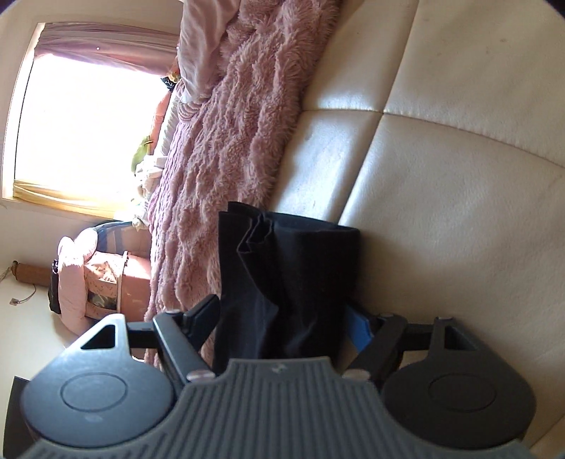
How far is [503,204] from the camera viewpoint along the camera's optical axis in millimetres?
78

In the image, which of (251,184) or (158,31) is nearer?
(251,184)

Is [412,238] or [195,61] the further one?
[195,61]

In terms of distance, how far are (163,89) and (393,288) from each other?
260.8cm

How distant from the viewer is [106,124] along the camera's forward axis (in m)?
1.891

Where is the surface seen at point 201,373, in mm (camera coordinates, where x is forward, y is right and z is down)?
(57, -19, 34)

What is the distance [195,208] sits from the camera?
1.297 feet

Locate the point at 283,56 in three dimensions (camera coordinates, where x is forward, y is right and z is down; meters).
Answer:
(0.232, 0.003, -0.190)

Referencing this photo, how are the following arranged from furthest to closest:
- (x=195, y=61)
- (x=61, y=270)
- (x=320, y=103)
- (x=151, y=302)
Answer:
(x=61, y=270) > (x=151, y=302) > (x=195, y=61) > (x=320, y=103)

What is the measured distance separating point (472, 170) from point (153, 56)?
2270 mm

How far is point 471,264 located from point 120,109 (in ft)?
8.722

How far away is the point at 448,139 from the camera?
4.09 inches

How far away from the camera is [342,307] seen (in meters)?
0.129

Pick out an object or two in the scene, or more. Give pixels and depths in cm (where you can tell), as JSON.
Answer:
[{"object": "pink pet bed", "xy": [99, 278], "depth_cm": 161.2}, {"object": "pants", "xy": [282, 275]}, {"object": "bright window", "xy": [88, 124]}]

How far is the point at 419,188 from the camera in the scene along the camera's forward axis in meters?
0.119

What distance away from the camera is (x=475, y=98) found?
0.288 feet

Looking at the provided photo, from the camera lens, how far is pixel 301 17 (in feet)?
0.712

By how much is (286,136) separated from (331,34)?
127 mm
